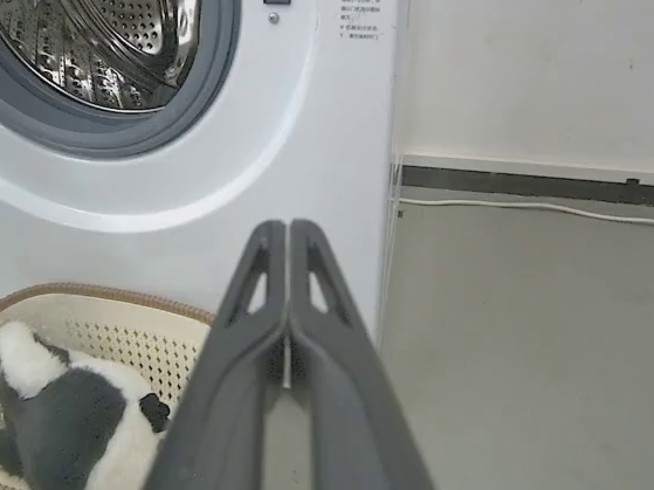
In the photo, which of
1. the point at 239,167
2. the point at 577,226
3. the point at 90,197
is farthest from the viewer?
the point at 577,226

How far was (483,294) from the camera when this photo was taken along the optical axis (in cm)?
88.0

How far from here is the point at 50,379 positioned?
576mm

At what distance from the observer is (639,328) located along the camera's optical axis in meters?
0.83

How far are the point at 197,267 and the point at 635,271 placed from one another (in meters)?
0.69

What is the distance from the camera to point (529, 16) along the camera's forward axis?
2.952 ft

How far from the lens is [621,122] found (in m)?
0.98

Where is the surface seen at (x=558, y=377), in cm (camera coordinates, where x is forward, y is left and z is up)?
(75.7, -28.6, -16.3)

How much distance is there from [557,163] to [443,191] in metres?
0.20

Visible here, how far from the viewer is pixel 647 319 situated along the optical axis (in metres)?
0.84

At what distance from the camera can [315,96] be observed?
46.1cm

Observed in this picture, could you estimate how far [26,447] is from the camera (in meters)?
0.55

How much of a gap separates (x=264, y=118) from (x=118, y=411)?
31.0cm

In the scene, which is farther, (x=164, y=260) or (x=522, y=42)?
(x=522, y=42)

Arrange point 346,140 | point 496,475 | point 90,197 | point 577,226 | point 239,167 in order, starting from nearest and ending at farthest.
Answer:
1. point 346,140
2. point 239,167
3. point 90,197
4. point 496,475
5. point 577,226

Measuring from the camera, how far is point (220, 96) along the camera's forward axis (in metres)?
0.50

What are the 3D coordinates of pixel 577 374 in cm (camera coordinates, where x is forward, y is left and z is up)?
(76.1, -31.1, -16.1)

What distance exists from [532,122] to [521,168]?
88mm

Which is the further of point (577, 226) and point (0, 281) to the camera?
point (577, 226)

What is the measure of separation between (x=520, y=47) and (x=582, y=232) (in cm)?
32.4

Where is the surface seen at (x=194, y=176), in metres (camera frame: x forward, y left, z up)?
(0.551, 0.129, 0.068)

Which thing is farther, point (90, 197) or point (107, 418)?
point (90, 197)

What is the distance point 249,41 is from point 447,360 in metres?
0.50
